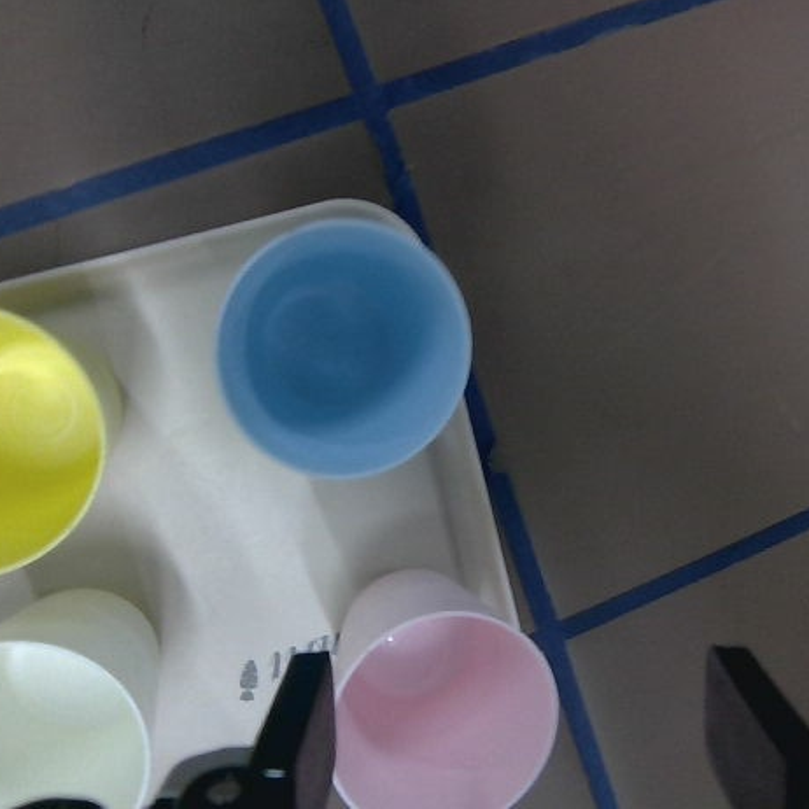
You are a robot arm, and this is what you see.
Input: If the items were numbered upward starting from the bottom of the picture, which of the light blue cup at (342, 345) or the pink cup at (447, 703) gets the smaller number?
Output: the pink cup
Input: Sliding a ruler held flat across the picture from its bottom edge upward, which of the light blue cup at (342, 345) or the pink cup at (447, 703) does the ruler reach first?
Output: the pink cup
